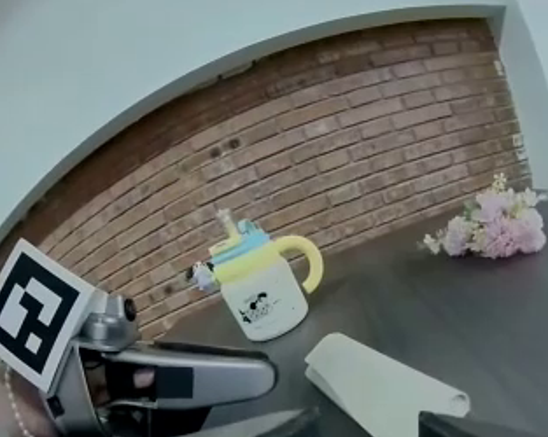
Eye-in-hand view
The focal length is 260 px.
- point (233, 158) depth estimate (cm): 94
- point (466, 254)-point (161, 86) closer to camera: point (466, 254)
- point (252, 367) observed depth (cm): 16
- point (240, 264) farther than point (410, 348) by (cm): 18
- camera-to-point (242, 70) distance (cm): 91
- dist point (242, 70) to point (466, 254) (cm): 89
